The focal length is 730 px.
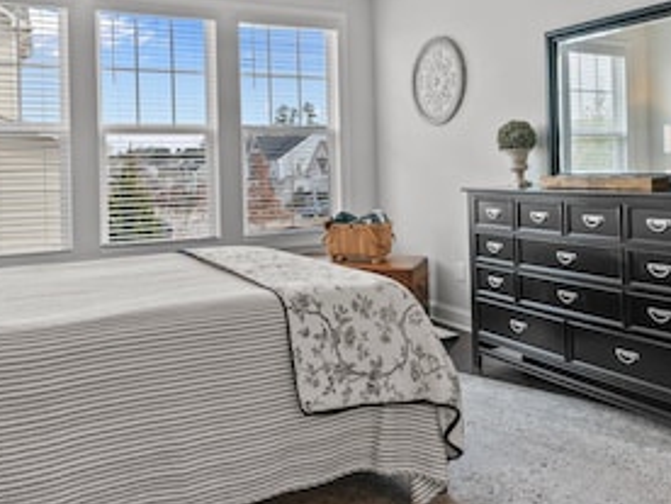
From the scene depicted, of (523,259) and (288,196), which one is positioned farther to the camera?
(288,196)

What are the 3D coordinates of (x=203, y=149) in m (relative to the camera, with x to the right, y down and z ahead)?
(-0.92, -0.73, 5.10)

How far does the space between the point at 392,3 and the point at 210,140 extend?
5.50ft

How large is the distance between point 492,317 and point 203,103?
8.36ft

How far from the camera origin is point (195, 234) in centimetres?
511

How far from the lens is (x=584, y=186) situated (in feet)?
10.8

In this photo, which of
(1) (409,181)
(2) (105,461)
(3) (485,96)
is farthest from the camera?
(1) (409,181)

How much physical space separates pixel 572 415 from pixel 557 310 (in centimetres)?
46

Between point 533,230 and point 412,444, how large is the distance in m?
1.46

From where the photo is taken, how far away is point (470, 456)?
9.35 ft

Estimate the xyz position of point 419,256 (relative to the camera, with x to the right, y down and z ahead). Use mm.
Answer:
(594, 17, 5162)

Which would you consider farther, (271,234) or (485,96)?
(271,234)

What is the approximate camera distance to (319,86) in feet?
17.9

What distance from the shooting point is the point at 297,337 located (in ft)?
7.54

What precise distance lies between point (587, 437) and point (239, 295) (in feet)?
5.20

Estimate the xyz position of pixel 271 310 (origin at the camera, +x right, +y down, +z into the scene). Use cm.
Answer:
(-20, 17, 229)

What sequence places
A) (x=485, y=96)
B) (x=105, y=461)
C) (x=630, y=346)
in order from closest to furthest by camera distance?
(x=105, y=461) → (x=630, y=346) → (x=485, y=96)

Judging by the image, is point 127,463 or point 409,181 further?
point 409,181

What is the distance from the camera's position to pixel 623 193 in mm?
3032

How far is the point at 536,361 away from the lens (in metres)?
3.57

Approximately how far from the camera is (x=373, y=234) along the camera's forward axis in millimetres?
4795

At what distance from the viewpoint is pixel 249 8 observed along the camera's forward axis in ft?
16.6

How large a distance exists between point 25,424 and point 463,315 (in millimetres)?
3333
